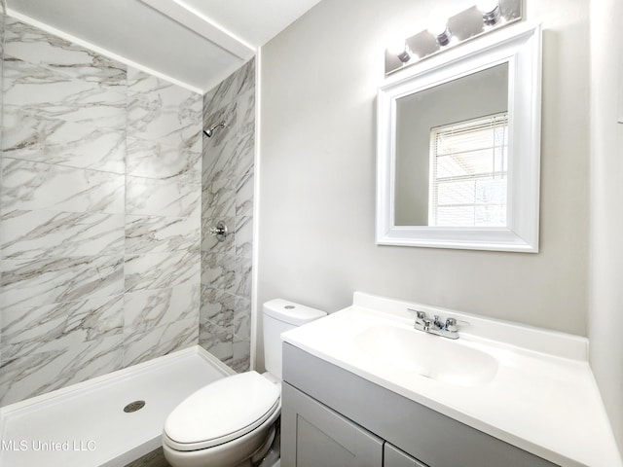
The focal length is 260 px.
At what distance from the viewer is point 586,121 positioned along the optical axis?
2.43 feet

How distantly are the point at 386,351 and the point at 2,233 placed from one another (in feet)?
7.13

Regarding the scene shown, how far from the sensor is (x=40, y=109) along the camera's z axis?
5.20 ft

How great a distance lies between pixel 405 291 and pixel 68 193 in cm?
211

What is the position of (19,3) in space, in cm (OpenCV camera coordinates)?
(-163, -129, 145)

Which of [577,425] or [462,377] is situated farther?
[462,377]

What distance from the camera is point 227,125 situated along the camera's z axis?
2.03 m

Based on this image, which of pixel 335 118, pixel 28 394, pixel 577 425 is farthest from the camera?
pixel 28 394

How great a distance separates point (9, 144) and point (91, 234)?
643mm

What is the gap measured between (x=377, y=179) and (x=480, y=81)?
0.49 m

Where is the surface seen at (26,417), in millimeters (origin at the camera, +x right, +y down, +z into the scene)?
(-1686, 1092, 1530)

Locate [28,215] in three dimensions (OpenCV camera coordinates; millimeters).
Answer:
(-1700, -108, 1554)

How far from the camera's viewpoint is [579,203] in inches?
29.4

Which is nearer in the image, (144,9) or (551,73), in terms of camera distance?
(551,73)

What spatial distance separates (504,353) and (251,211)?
1505 millimetres

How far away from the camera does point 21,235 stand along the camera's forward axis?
154 centimetres

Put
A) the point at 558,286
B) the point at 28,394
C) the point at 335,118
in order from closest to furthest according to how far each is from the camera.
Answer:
the point at 558,286, the point at 335,118, the point at 28,394

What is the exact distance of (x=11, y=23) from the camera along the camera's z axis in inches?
59.2

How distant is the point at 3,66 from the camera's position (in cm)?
148

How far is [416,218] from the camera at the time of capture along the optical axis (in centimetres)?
106

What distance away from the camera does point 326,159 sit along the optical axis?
4.45 ft

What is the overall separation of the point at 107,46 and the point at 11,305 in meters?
1.76

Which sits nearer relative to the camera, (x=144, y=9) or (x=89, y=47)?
(x=144, y=9)
